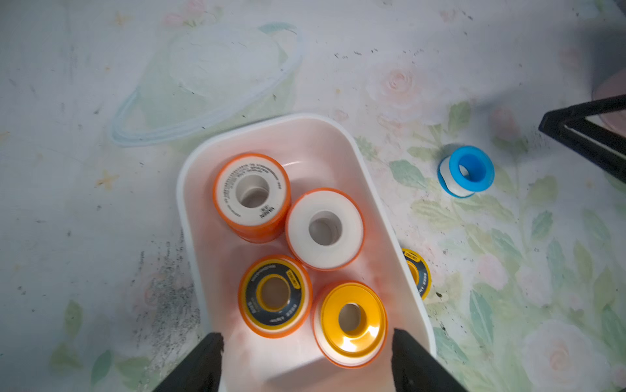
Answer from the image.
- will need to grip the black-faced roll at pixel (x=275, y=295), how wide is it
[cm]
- 6.5 cm
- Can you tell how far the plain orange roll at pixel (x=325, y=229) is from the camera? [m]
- 0.226 m
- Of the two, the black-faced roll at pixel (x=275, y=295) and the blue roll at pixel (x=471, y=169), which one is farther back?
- The blue roll
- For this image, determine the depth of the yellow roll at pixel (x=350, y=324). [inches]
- 8.1 in
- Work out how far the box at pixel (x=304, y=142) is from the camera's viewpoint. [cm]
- 24.4 cm
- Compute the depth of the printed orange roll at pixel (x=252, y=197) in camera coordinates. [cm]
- 22.0 cm
